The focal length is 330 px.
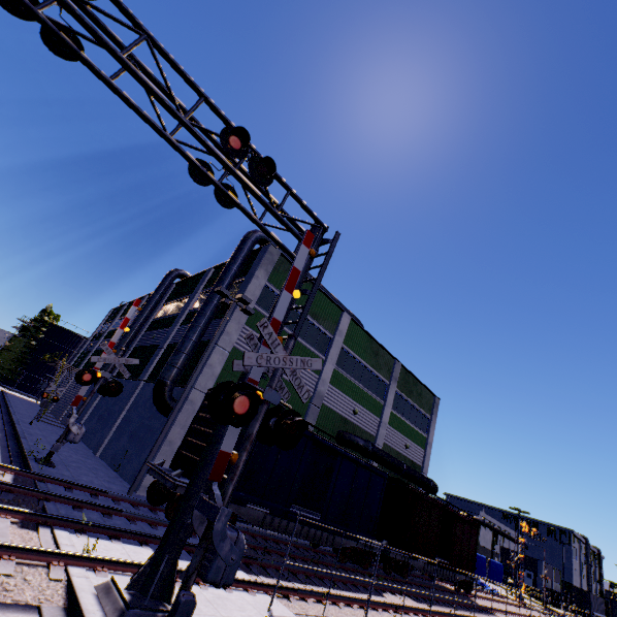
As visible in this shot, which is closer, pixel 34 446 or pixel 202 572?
pixel 202 572

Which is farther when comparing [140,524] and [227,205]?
[140,524]

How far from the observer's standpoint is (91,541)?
7983 mm

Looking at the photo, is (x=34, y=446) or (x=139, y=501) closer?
(x=139, y=501)

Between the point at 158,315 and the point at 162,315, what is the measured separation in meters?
1.28

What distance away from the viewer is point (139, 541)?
907 centimetres

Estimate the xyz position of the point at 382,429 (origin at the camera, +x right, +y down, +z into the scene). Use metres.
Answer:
(6.11, 9.93, 27.27)

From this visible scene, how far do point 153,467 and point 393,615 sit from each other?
9.91m

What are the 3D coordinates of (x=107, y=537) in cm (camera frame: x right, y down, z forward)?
(-508, 578, 863)

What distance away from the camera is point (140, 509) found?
12580 millimetres

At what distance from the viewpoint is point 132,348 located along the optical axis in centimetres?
2996

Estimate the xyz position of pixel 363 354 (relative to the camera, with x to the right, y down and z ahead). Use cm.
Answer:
(455, 371, 2702)

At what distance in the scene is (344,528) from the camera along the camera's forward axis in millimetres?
16295

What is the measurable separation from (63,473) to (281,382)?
1166cm

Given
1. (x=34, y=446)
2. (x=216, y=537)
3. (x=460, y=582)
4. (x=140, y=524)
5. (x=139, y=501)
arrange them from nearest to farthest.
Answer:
(x=216, y=537), (x=140, y=524), (x=139, y=501), (x=34, y=446), (x=460, y=582)

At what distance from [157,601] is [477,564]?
42.7 meters

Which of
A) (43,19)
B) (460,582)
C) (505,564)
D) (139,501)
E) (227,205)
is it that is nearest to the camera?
(43,19)

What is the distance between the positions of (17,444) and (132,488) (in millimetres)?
6977

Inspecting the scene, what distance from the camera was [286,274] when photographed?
2230cm

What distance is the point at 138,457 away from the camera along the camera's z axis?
1707 cm

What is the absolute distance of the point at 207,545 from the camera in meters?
5.22

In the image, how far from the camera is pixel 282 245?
9.20 metres

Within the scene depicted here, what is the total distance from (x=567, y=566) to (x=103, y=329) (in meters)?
109
